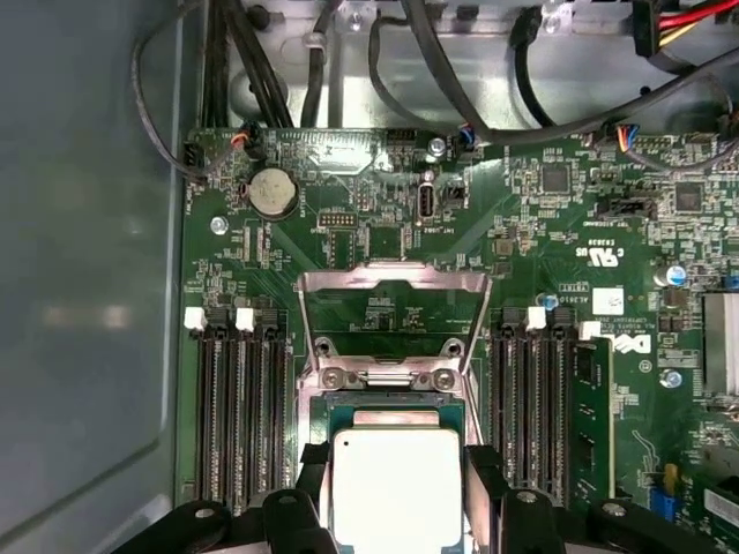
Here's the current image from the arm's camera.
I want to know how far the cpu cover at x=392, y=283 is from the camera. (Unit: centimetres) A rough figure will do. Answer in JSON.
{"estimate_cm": 19}
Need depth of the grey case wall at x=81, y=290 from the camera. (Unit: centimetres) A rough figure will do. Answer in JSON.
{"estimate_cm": 14}
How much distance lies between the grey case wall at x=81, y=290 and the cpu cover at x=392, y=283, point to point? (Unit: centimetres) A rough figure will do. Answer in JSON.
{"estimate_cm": 11}
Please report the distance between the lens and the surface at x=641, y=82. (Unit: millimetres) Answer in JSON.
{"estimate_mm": 214}
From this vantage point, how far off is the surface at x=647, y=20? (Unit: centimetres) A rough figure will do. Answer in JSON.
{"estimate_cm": 16}
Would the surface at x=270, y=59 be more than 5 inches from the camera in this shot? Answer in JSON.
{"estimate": true}
